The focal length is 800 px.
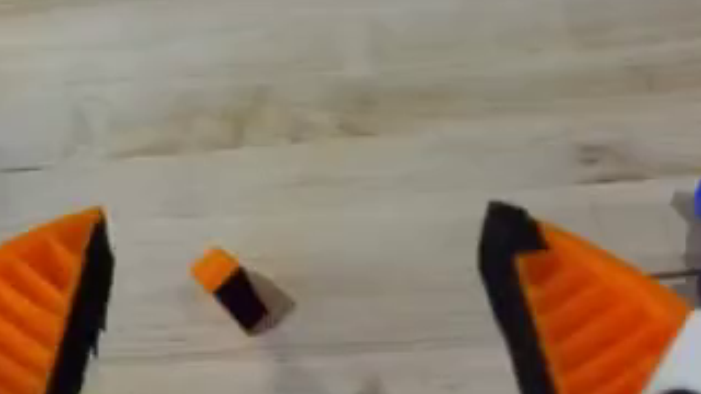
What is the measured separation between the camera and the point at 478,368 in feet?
1.450

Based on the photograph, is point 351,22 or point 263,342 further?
point 351,22

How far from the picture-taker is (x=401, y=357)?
448 millimetres

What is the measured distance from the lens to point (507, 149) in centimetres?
49.3

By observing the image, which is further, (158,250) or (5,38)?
(5,38)

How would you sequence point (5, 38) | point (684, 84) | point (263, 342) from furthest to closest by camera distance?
point (5, 38) > point (684, 84) > point (263, 342)

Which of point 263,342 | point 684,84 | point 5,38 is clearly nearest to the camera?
point 263,342

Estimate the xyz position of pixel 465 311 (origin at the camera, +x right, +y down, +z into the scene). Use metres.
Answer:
(0.063, 0.064, 0.455)

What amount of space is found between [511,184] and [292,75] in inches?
6.26

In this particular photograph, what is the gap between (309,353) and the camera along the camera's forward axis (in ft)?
1.487

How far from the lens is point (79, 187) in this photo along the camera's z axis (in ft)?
1.675

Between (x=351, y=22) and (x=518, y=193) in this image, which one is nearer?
(x=518, y=193)

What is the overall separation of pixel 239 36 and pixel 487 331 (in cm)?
25.9

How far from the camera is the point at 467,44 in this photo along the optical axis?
52.6cm

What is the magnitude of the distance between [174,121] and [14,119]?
0.382ft

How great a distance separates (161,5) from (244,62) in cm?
8.3

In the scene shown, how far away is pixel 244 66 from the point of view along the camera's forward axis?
53.7 centimetres

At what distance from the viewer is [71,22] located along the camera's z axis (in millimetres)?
567

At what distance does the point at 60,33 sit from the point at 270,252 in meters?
0.238

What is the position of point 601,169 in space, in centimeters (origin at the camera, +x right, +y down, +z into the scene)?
(14.5, -1.6, 48.2)

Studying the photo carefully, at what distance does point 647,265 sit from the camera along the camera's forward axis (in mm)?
457

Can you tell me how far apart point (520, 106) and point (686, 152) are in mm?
97

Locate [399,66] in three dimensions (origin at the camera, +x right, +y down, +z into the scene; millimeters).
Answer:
(31, -85, 525)
